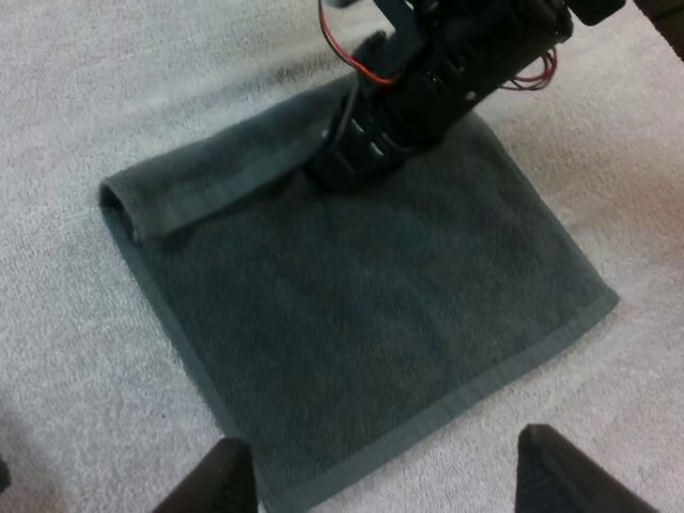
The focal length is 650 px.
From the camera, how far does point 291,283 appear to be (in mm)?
400

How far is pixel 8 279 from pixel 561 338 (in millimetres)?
342

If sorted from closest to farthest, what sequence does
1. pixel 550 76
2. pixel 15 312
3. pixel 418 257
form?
pixel 15 312 → pixel 418 257 → pixel 550 76

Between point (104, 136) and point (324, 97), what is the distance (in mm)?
145

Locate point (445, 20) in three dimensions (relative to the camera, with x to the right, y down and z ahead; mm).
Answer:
(44, -123, 325)

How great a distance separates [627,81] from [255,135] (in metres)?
0.34

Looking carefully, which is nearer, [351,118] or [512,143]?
[351,118]

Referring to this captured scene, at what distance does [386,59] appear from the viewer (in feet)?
1.17

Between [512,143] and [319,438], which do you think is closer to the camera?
[319,438]

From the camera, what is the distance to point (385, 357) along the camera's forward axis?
1.307 feet

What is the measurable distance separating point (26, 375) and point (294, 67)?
266mm

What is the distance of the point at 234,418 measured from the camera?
359 millimetres

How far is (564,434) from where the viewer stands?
1.368ft

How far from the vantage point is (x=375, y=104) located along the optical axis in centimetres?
37.3

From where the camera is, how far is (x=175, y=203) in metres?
0.40

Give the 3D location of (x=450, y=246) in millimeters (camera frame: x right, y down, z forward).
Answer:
(65, -15, 445)

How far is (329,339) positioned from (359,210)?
0.308 feet

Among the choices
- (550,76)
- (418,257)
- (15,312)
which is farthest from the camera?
(550,76)

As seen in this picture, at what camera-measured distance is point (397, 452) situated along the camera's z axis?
14.95 inches

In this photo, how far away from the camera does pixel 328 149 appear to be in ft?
1.34

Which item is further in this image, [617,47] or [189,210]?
[617,47]

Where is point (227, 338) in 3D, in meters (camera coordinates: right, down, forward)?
(-0.074, 0.040, 0.374)

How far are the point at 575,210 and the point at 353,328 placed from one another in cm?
20.7
